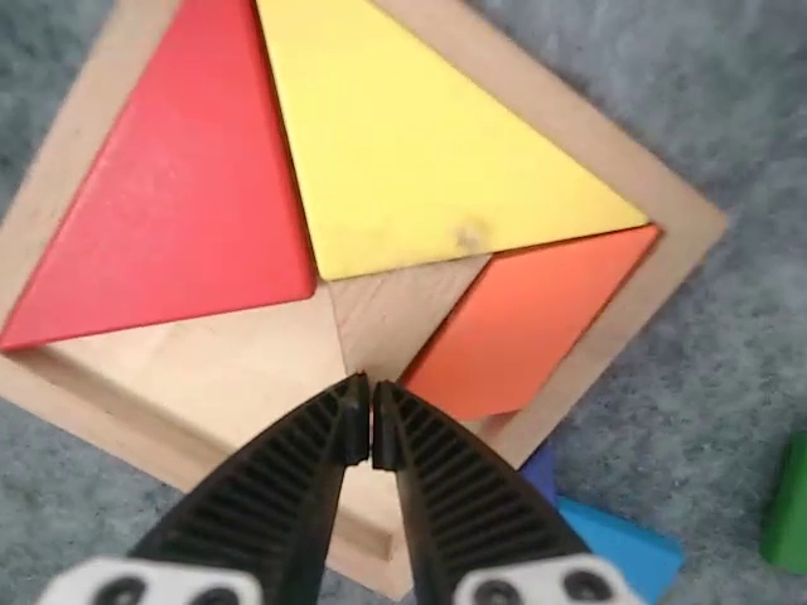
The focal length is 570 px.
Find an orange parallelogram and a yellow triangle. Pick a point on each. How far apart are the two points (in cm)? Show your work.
Orange parallelogram: at (530, 322), depth ~ 12.7 cm
Yellow triangle: at (404, 151), depth ~ 11.5 cm
Gap across the image ~ 4.5 cm
Depth gap = 12.7 - 11.5 = 1.2 cm
Straight-line distance = sqrt(gap across the image**2 + depth gap**2) = sqrt(4.5**2 + 1.2**2) = 4.7 cm
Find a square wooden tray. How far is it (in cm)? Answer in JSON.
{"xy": [680, 259], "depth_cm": 12.4}
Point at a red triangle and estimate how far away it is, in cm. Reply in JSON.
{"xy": [178, 214], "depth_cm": 11.7}
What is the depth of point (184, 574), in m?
0.073
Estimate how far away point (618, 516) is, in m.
0.154
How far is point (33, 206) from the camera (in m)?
0.117
